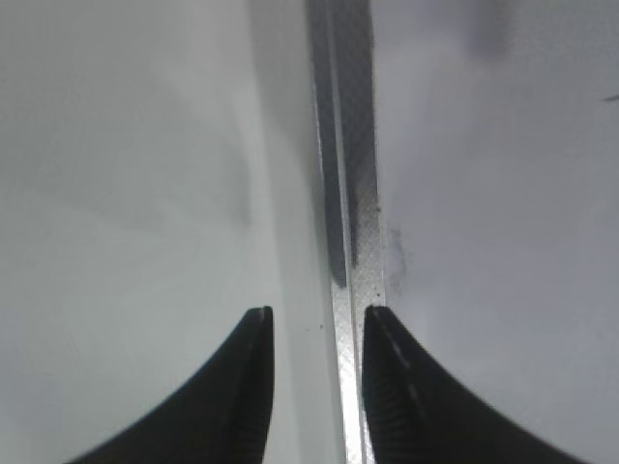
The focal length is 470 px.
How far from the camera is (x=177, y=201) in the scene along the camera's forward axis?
16.0 cm

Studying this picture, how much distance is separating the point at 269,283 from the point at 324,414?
5.7cm

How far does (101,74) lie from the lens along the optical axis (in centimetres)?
15.0

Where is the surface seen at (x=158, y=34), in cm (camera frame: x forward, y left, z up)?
(14.7, 4.6, 5.6)

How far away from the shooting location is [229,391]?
0.262 ft

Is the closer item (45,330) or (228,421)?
(228,421)

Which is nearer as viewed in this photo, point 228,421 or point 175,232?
point 228,421

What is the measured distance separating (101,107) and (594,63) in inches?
5.93

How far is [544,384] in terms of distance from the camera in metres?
0.169

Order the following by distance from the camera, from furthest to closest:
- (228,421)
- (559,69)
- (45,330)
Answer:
(45,330), (559,69), (228,421)

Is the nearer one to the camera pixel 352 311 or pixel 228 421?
pixel 228 421

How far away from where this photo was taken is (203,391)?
8.0 cm

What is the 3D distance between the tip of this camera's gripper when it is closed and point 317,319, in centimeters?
5.0

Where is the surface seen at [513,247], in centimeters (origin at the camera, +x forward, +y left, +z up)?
(15.6, -6.6, -1.0)

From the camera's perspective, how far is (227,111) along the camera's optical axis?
152mm

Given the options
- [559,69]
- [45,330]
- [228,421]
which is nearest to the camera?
[228,421]

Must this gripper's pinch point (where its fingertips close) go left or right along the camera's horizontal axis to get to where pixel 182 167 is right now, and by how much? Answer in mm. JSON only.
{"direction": "left", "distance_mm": 44}

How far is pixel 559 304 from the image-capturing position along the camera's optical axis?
0.161 m

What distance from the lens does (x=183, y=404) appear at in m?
0.076

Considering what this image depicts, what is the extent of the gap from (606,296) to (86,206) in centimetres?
17.6

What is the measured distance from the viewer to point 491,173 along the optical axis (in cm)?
14.9

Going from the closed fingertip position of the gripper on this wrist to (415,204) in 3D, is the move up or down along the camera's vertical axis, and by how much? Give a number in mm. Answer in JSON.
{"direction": "up", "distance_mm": 35}

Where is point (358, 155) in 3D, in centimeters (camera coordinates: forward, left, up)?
(14.9, -1.5, 1.9)

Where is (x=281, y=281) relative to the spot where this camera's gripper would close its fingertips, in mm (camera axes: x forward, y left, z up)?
(46, 12, 9)

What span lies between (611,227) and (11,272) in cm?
20.1

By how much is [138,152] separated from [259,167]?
0.040 m
